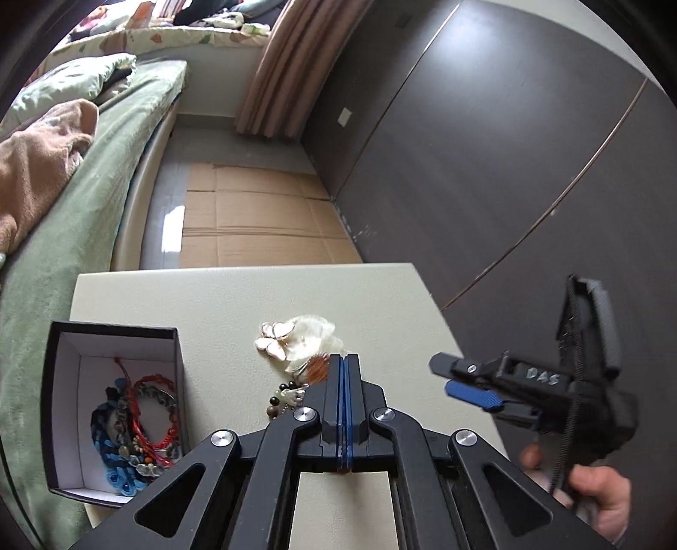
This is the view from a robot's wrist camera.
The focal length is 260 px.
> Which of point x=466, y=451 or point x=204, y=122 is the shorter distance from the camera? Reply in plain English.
It's point x=466, y=451.
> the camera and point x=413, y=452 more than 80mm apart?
No.
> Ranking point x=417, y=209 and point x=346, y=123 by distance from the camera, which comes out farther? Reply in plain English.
The farther one is point x=346, y=123.
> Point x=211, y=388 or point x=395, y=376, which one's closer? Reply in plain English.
Point x=211, y=388, by the look of it.
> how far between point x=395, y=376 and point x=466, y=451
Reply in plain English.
Approximately 212mm.
